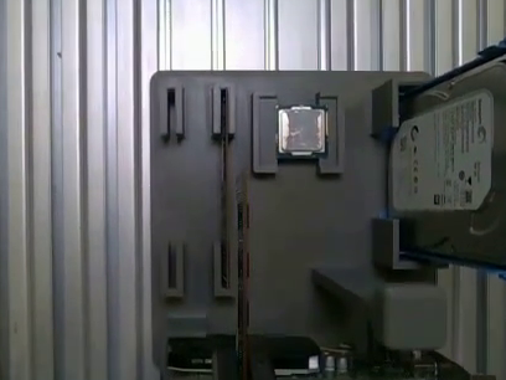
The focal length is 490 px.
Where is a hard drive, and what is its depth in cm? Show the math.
Pixel: (480, 171)
Edge pixels: (480, 265), (482, 65)
Span in pixels = √((482 − 480)² + (265 − 65)²) = 200 px
Actual span ≈ 10.0 cm
Distance from the camera = focal length × actual span / span in pixels = 490 × 10.0 / 200 = 24.5 cm
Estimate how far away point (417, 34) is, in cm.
35.9
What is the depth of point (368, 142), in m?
0.352
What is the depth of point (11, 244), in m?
0.351
